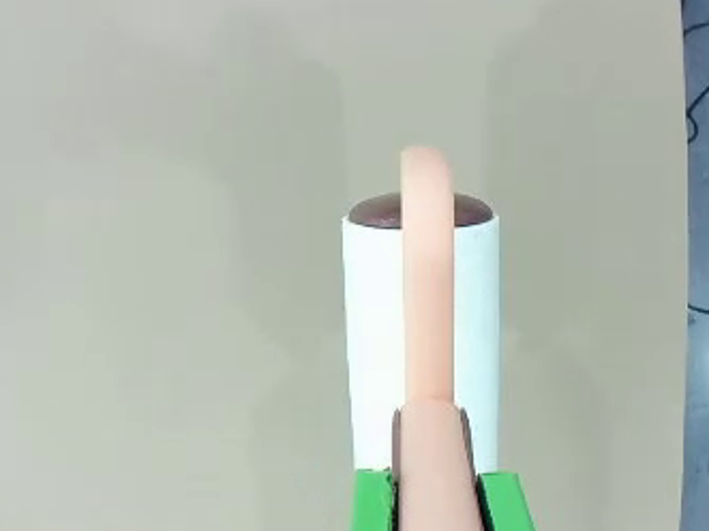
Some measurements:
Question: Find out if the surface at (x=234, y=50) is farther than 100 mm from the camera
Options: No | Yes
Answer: Yes

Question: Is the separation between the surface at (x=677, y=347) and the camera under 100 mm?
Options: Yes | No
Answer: No

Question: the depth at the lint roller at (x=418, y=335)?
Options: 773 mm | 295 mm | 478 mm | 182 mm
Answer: 182 mm

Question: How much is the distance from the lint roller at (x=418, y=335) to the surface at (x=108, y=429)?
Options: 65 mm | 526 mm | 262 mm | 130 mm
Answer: 262 mm

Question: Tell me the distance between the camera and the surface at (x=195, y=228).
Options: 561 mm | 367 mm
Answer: 367 mm

